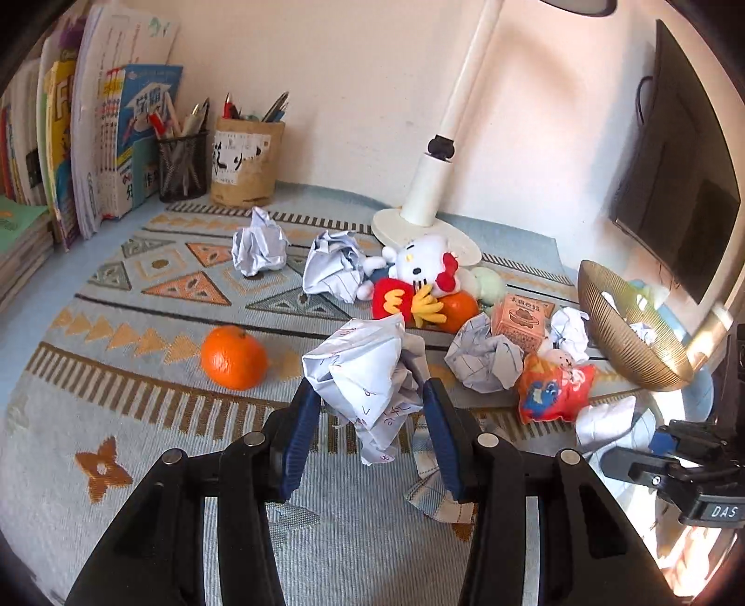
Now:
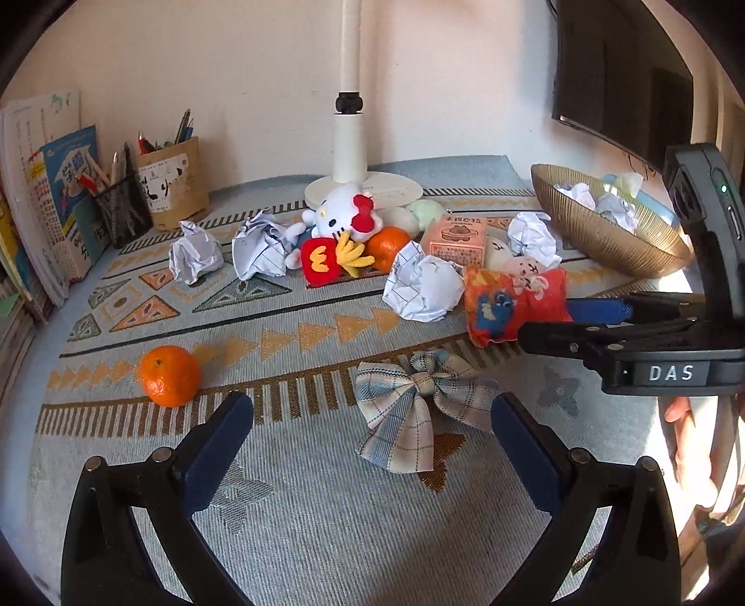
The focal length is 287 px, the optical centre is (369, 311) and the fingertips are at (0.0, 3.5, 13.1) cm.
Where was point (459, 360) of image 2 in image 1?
[502, 432]
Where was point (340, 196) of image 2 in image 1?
[430, 249]
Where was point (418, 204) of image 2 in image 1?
[482, 272]
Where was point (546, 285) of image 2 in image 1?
[583, 380]
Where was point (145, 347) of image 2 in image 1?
[186, 327]
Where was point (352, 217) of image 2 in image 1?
[438, 273]
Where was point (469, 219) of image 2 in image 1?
[530, 305]
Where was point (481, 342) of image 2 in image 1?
[524, 419]
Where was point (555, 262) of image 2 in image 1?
[582, 359]
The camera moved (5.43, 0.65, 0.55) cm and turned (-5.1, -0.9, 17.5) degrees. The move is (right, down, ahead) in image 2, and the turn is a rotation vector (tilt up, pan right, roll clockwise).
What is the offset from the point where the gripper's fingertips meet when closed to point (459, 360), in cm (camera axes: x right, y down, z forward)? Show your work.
Match in image 1: (502, 432)
Lens distortion: too large to triangulate
Estimated depth ≈ 15.5 cm
Right of the camera ≈ 5.1 cm
Down from the camera ≈ 2.8 cm
From the fingertips = (right, down, depth) - fingertips = (5.1, 2.8, 15.5) - (0.0, 3.5, 13.1) = (5.1, -0.7, 2.4) cm
Between the fingers? no
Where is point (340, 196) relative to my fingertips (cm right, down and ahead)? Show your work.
Match in image 1: (430, 249)
Lens distortion: small
Without the rotation = (430, 249) rotated by (5.1, 0.9, -17.5) degrees = (410, 205)
Shift in x = 410 - 340 = 70 px
Pixels from centre = 410 - 369 = 41 px
Depth = (focal length × move right - pixels from centre × move ahead) / shift = (287 × 5.43 - 41 × 0.55) / 70 = (1558.41 - 22.55) / 70 = 1535.86 / 70 = 21.9 cm
Right of the camera ≈ -2.4 cm
Down from the camera ≈ -9.3 cm
From the fingertips = (right, down, depth) - fingertips = (-2.4, -9.3, 21.9) - (0.0, 3.5, 13.1) = (-2.4, -12.8, 8.8) cm
Between the fingers? no
